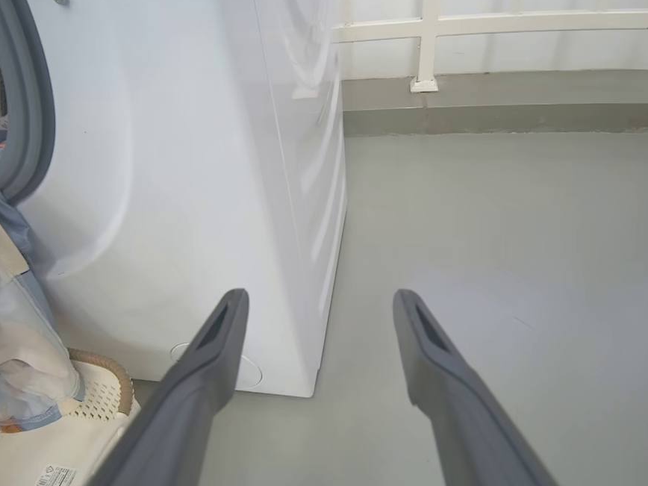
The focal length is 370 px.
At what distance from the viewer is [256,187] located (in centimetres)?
22.7

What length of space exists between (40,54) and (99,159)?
0.070 metres

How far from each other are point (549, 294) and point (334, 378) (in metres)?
0.318

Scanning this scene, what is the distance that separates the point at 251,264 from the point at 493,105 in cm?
78.6

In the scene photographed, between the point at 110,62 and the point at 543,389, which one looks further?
the point at 543,389

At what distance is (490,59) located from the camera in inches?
37.68

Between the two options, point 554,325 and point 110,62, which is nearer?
point 110,62

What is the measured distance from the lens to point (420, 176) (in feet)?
2.541

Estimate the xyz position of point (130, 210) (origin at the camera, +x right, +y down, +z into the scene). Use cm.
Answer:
(-13.7, -2.3, 25.6)

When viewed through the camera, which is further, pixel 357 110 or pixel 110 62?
pixel 357 110

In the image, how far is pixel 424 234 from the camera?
63.5 centimetres

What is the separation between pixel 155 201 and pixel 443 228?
510 mm

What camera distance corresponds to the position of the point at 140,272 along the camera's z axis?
0.980 feet

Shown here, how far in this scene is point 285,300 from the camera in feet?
0.974

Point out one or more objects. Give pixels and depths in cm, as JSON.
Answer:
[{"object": "pale railing", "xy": [428, 25], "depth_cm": 81.5}]

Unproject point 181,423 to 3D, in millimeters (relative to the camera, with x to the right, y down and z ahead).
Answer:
(-25, 32, 64)

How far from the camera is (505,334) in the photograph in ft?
1.559

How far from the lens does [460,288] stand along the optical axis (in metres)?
0.540
